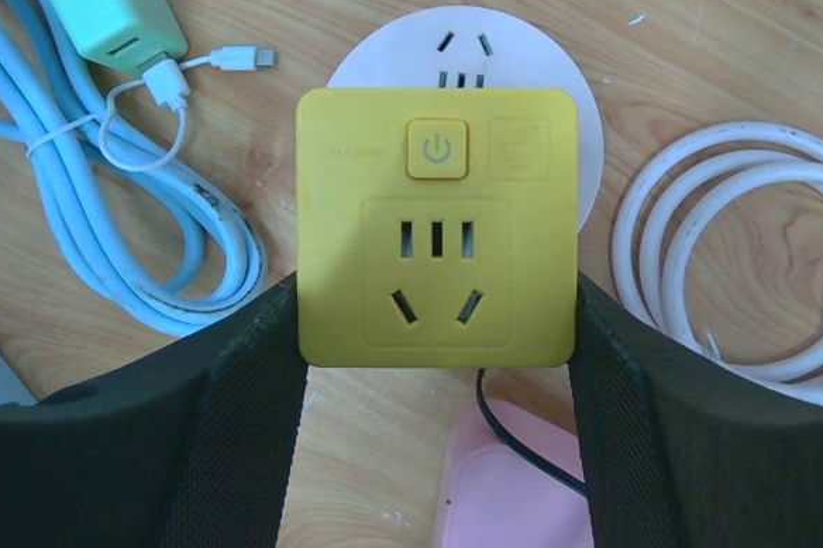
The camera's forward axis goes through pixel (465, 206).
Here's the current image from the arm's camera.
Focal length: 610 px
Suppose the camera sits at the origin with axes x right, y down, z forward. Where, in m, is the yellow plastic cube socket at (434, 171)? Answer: (-0.006, -0.007, 0.123)
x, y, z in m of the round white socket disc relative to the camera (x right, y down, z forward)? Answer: (-0.005, -0.056, 0.207)
